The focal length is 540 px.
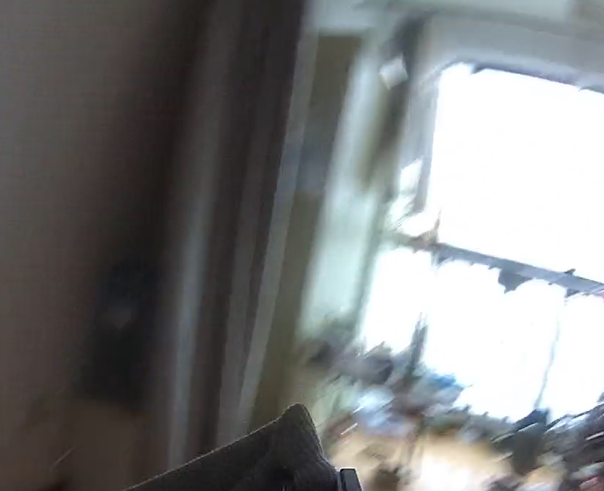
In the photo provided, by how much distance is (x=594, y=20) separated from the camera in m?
2.556

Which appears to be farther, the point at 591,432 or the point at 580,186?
the point at 580,186

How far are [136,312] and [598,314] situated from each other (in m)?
2.409

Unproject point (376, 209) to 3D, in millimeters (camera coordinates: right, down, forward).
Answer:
(331, -168, 2450)

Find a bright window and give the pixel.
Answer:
(557, 180)

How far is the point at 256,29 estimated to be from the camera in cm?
147.5

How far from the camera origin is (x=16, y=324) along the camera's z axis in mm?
1223

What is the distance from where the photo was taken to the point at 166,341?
4.407 ft

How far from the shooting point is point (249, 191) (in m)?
1.503

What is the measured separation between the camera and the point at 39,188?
123.0 cm

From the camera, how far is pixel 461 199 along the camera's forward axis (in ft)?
9.692

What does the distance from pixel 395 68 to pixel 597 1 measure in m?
1.267

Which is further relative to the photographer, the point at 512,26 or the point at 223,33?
the point at 512,26

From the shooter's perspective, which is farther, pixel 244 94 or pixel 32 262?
pixel 244 94

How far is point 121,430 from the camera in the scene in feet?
4.310

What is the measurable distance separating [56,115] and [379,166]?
1470 millimetres

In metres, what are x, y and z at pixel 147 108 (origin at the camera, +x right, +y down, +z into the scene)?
(-0.444, -0.410, 1.516)

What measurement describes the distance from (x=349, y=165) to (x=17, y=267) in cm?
127.9
